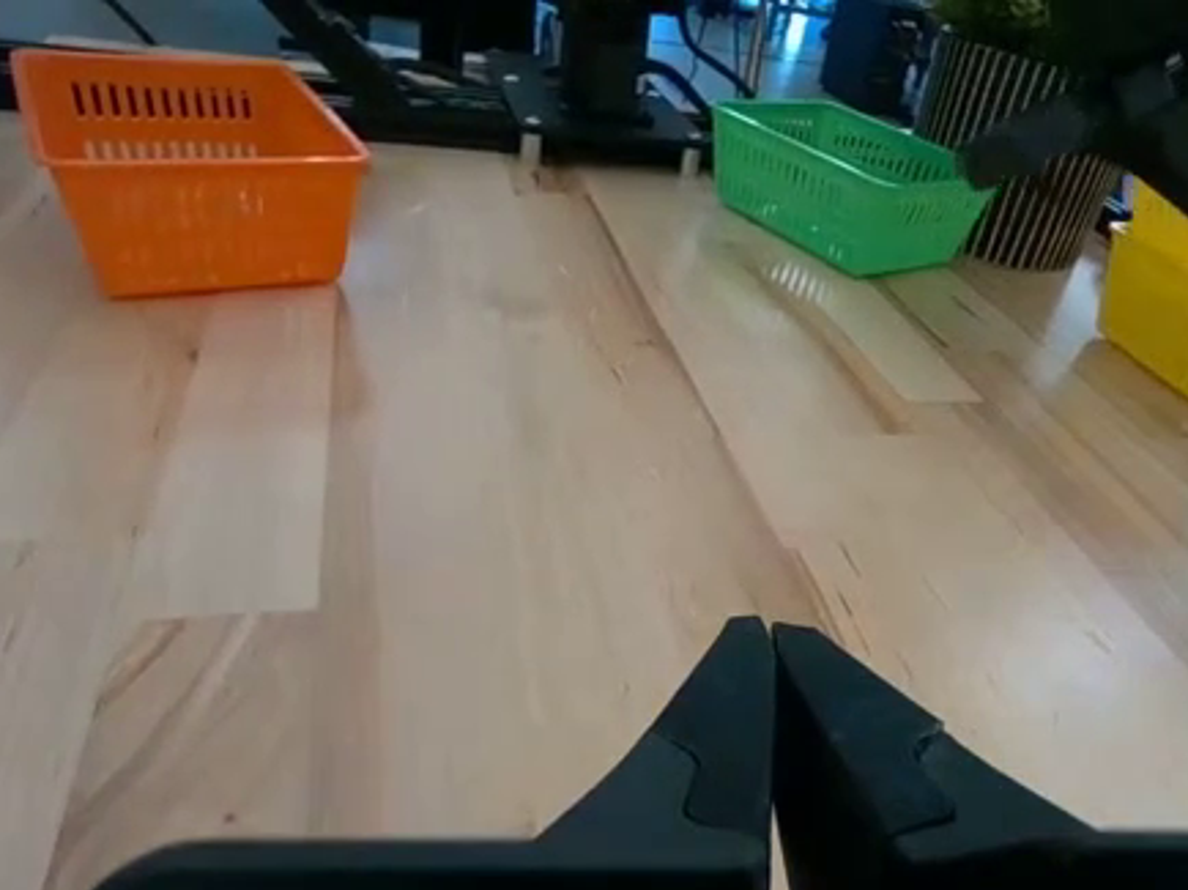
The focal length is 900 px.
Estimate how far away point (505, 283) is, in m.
0.411
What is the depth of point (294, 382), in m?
0.316
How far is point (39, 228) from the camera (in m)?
0.377
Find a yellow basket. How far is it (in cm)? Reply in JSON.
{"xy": [1178, 324], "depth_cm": 44.1}
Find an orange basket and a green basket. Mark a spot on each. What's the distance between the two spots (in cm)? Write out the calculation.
Orange basket: at (176, 201), depth ~ 32.6 cm
Green basket: at (833, 176), depth ~ 47.2 cm
Difference in the image plane ~ 27.1 cm
Depth difference = 47.2 - 32.6 = 14.6 cm
Distance = sqrt(difference in the image plane**2 + depth difference**2) = sqrt(27.1**2 + 14.6**2) = 30.8 cm
